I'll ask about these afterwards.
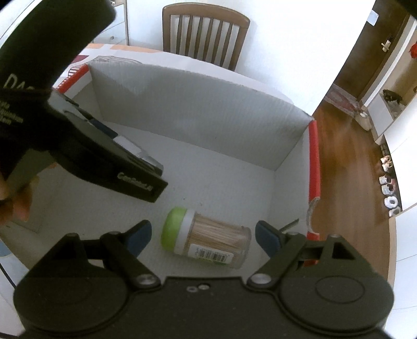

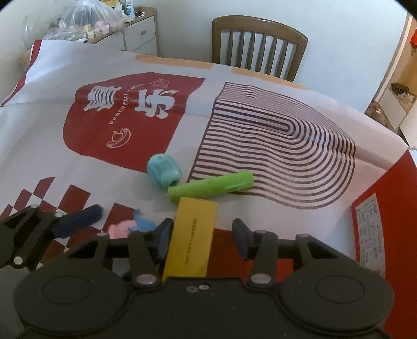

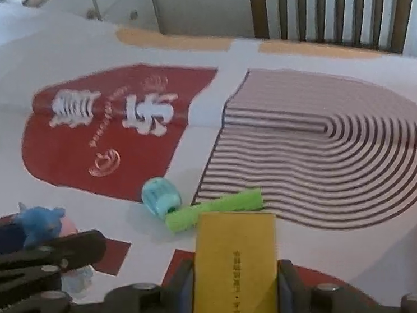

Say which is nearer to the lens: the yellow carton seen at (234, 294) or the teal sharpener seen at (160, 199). The yellow carton
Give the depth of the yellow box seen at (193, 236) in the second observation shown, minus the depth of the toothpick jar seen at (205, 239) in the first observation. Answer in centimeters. -2.7 centimeters
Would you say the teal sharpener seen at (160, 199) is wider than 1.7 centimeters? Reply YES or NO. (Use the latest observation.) YES
